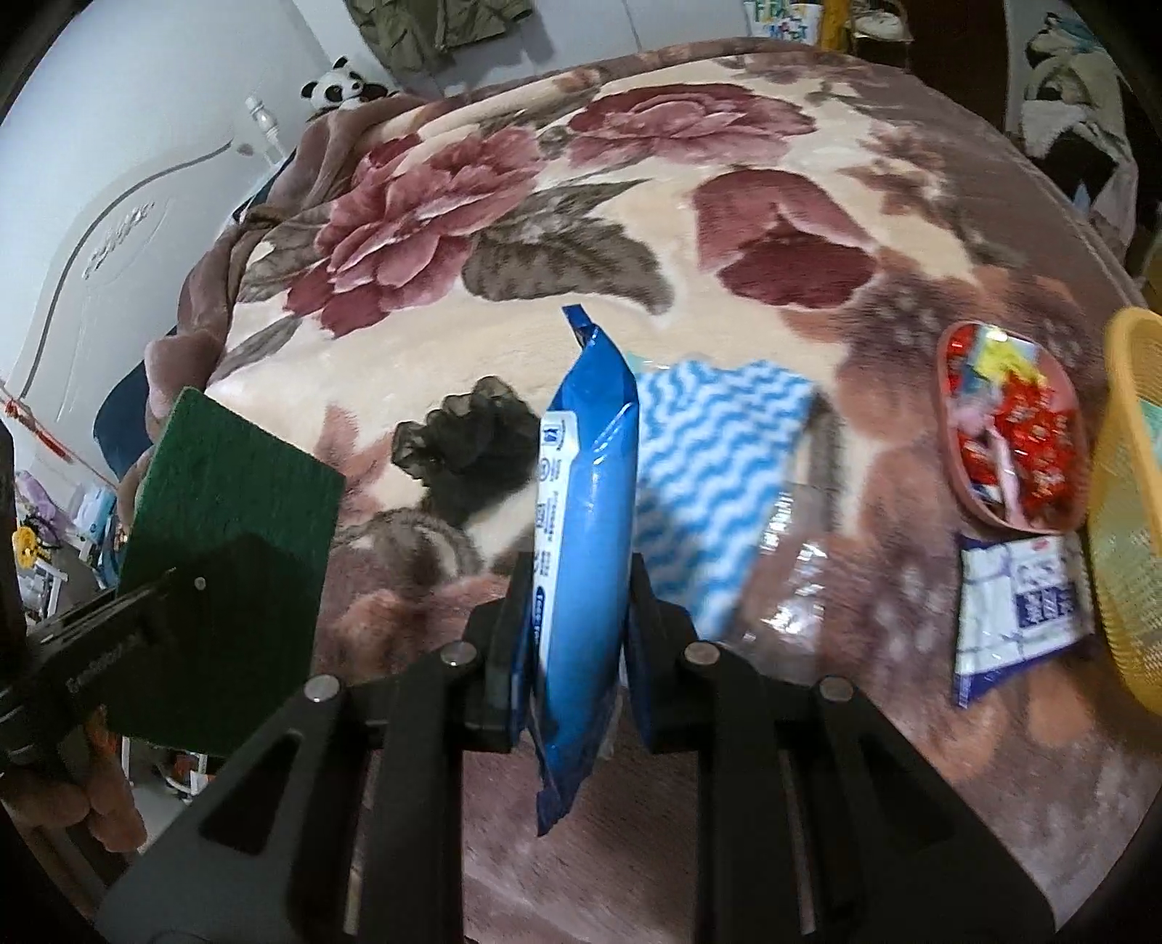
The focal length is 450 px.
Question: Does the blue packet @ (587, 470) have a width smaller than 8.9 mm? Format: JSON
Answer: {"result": false}

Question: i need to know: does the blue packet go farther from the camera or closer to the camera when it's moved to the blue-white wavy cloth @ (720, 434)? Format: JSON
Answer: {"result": "farther"}

